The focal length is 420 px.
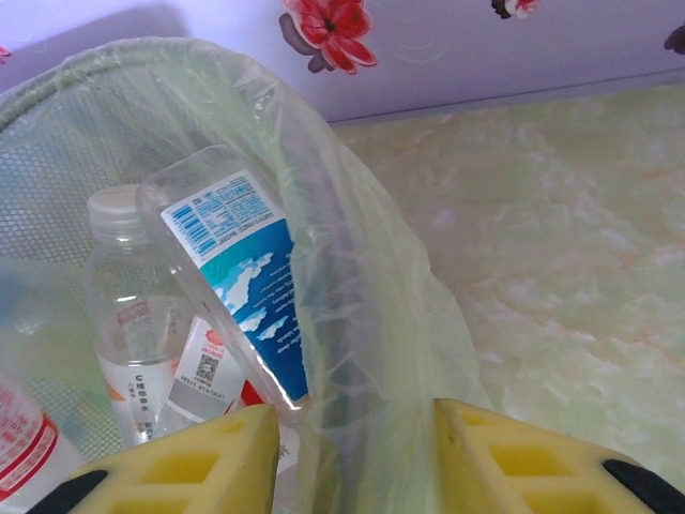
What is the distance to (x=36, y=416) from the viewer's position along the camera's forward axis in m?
0.20

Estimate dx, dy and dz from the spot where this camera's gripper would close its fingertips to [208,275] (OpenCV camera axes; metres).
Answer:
(-0.053, -0.030, 0.062)

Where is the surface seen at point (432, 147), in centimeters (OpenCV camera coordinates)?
(8.7, -11.0, 41.6)

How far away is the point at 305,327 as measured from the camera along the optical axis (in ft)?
0.28

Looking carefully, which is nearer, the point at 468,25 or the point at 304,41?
the point at 468,25

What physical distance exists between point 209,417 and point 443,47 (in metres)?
0.36

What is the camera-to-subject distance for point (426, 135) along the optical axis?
424mm

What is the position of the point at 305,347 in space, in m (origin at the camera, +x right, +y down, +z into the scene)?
(-0.008, 0.018, 0.083)

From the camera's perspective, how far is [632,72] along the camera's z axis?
0.37m

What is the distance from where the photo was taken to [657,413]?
0.909 ft

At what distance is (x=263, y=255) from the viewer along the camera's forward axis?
0.16 m

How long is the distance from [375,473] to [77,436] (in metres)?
0.21

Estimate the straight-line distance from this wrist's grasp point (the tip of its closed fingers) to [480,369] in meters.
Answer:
0.27

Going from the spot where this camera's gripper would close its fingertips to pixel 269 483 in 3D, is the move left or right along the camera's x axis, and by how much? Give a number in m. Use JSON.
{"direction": "left", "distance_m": 0.017}

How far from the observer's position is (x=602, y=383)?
0.968ft

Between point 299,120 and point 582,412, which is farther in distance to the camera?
point 582,412

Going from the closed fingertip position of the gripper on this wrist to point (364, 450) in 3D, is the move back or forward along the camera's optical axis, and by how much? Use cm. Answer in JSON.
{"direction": "back", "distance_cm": 1.9}

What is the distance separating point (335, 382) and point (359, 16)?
368 mm

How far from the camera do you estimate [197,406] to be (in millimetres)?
207

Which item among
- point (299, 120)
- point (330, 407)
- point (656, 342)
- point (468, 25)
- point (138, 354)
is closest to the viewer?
point (330, 407)

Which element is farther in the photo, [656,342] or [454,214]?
[454,214]

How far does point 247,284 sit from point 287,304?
0.054 feet

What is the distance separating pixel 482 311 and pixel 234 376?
0.22 metres

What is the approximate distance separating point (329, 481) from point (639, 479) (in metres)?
0.05

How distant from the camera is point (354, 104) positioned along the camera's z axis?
46.7 cm

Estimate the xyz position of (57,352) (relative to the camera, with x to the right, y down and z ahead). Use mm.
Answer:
(-166, 55, 238)

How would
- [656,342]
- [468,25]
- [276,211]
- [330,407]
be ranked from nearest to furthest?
[330,407], [276,211], [656,342], [468,25]
